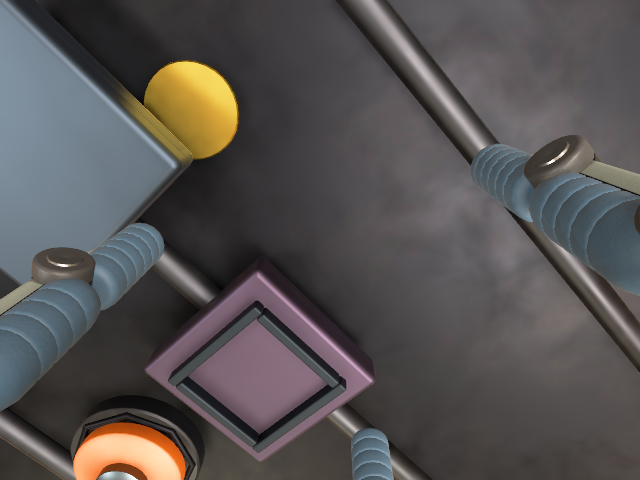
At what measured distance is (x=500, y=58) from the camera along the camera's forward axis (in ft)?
0.95

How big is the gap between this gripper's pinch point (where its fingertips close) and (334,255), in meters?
0.18

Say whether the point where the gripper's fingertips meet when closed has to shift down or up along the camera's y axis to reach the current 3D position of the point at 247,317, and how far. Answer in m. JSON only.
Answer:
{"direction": "down", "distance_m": 0.033}

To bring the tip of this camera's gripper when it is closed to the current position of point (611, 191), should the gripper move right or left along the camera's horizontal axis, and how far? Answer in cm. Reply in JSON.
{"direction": "right", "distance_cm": 5.1}

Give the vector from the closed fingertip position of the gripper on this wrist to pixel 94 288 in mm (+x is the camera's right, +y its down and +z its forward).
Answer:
(-69, -7, -41)

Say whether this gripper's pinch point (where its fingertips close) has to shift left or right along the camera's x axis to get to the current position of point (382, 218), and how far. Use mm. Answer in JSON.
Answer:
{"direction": "right", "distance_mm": 42}

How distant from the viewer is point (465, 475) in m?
0.42

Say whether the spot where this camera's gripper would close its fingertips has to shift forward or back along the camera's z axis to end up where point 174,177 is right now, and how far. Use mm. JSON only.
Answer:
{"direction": "forward", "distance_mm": 114}

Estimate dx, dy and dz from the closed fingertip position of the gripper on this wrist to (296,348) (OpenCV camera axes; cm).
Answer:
(-2.2, 5.7, 14.9)

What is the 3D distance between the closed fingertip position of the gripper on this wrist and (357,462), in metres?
0.07

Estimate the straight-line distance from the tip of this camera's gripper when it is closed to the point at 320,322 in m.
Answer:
0.17

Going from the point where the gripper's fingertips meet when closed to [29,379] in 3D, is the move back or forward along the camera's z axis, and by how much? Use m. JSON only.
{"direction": "back", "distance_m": 0.075}

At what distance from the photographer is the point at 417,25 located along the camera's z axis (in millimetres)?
284

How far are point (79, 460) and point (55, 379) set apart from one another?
73 millimetres

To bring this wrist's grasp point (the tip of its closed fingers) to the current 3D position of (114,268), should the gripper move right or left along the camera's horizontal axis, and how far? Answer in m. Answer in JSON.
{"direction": "left", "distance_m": 0.064}

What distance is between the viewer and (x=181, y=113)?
30.2 centimetres

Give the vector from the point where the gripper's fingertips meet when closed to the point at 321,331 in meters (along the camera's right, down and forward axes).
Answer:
(-0.004, 0.046, 0.156)

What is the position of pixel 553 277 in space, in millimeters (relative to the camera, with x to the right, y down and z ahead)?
(183, 29, 345)

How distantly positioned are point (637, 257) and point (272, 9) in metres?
0.27

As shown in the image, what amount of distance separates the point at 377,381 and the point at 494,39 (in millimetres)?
281
